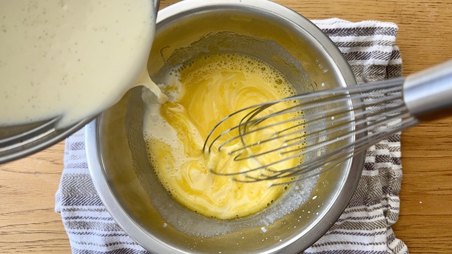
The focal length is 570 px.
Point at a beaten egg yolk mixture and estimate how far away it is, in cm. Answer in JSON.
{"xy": [196, 120], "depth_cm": 44.7}
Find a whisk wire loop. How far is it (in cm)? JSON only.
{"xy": [313, 130], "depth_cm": 42.6}
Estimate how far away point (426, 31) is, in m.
0.446
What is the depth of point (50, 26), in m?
0.345
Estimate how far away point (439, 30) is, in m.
0.447
